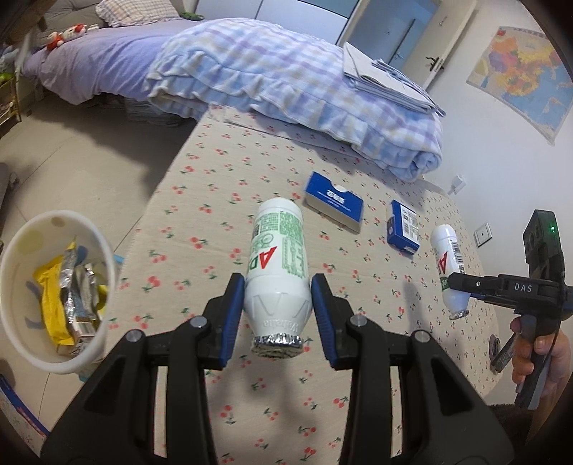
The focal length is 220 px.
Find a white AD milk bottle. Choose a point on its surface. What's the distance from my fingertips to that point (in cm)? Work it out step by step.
Where the fingertips would meet: pixel (277, 282), depth: about 13.1 cm
White AD milk bottle: pixel (277, 258), depth: about 11.8 cm
Forward = object depth - fingertip depth = 11.8 - 13.1 = -1.3 cm
Right of the fingertips: about 0.0 cm
Down from the fingertips: about -1.7 cm
Total distance = sqrt(forward^2 + right^2 + down^2) = sqrt((-1.3)^2 + 0.0^2 + (-1.7)^2) = 2.1 cm
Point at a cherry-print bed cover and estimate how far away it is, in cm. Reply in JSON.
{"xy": [201, 258], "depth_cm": 20.6}
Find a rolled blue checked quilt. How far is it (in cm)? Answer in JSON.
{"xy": [294, 89], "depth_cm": 34.5}
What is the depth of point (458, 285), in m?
0.17
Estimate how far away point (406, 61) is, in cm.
179.8
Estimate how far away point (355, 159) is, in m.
0.43
